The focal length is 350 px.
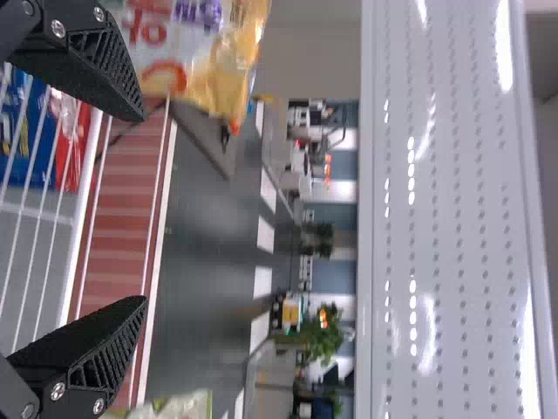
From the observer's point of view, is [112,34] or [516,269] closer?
[112,34]

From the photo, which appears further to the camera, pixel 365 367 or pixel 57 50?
pixel 365 367

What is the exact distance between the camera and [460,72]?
0.405 meters

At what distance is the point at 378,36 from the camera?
1.397ft

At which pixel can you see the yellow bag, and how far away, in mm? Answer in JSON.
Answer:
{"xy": [222, 61], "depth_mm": 416}

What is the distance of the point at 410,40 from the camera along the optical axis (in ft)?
1.377

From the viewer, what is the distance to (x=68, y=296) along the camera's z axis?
0.405 metres

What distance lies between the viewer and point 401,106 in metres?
0.404

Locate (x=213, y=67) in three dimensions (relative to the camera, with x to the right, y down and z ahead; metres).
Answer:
(-0.084, -0.169, 0.414)

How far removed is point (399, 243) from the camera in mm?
373

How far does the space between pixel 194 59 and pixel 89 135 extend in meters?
0.174

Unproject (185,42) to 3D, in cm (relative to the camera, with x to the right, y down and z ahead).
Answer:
(-11.3, -19.2, 39.6)

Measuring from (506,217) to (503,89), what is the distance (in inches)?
6.03

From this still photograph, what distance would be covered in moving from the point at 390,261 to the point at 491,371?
14.3 cm

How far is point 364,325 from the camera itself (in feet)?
1.180

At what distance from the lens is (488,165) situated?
0.381 meters

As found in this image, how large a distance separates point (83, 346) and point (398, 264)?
325 mm
